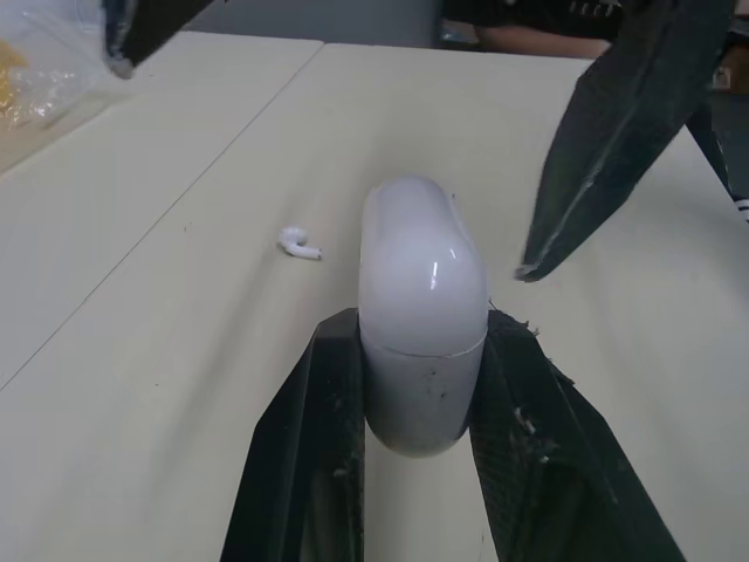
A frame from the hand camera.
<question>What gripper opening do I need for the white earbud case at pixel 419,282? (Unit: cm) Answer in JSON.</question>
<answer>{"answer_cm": 2.0}</answer>
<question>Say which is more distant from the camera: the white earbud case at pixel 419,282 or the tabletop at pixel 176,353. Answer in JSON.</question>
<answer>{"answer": "tabletop"}</answer>
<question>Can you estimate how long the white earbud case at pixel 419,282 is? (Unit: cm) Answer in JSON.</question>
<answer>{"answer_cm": 5.1}</answer>
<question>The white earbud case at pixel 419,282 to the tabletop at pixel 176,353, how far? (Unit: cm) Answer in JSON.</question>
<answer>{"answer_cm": 19.3}</answer>
